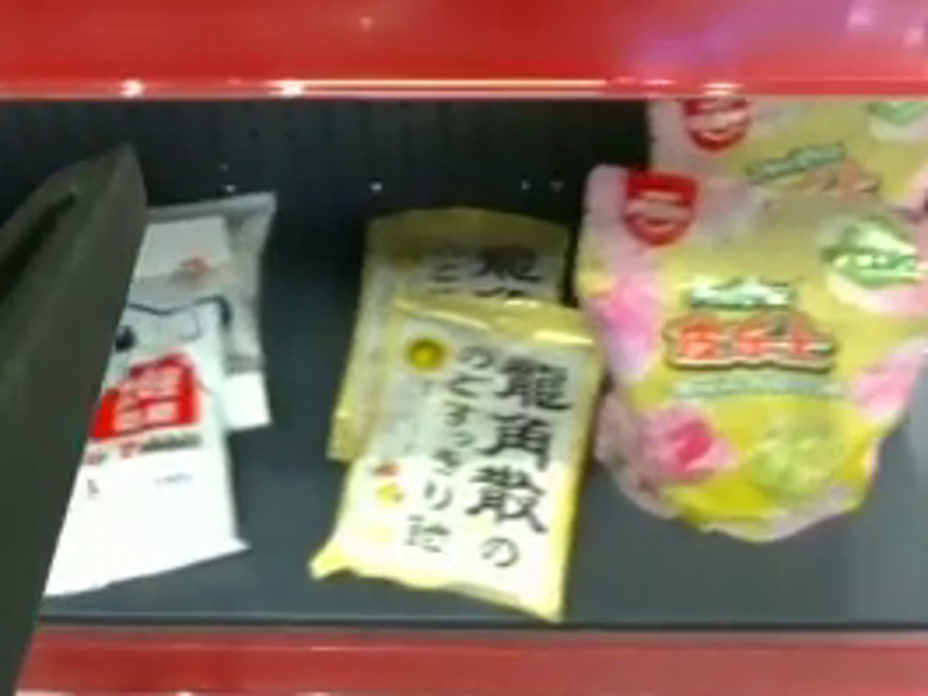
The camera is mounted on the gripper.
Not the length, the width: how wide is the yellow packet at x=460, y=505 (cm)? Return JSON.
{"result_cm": 12.2}

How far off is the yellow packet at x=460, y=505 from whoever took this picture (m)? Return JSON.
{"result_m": 0.623}

